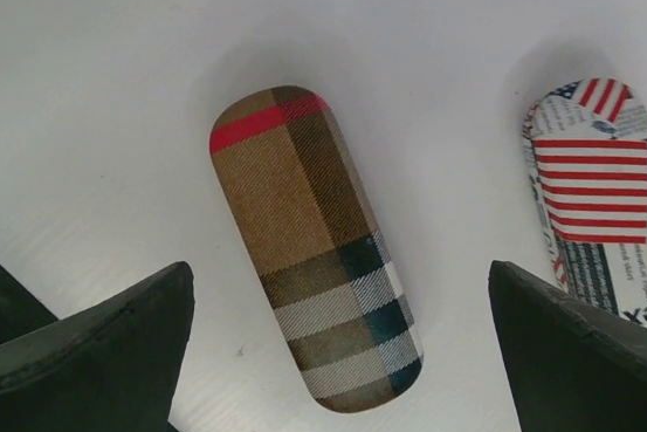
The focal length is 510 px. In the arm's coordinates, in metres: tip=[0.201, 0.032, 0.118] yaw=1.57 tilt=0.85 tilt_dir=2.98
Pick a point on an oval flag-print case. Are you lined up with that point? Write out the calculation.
Oval flag-print case: pixel (590, 143)
Going straight down, the gripper lands at: (313, 248)
Gap right in the image ≈ 0.137 m
Gap up in the image ≈ 0.048 m
Image right, in the arm's axes = (cos(yaw), sin(yaw)) = (cos(1.57), sin(1.57)) = (0.001, 1.000)
Image up, in the arm's axes = (-sin(yaw), cos(yaw)) = (-1.000, 0.001)
Move = gap right * image right + gap up * image up = 0.137 * (0.001, 1.000) + 0.048 * (-1.000, 0.001) = (-0.048, 0.137) m
New position = tip + move = (0.201, 0.032) + (-0.048, 0.137) = (0.153, 0.169) m
Distance to move = sqrt((-0.048)^2 + 0.137^2) = 0.145 m
Lined up (within 0.02 m)? 0.145 >= 0.02, so no
